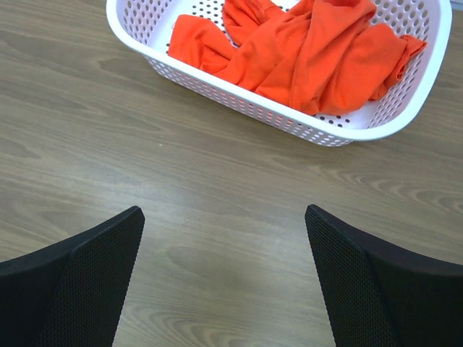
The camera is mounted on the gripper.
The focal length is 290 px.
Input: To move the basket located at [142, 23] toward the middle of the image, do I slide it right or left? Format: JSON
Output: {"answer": "right"}
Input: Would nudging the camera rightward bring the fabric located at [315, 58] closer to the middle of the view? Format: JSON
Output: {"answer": "yes"}
